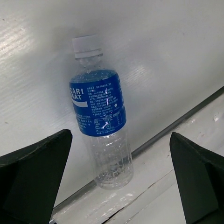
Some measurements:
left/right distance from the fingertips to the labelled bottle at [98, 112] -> Around 2.7cm left.
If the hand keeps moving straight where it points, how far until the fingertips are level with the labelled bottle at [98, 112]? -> Approx. 5.2cm.
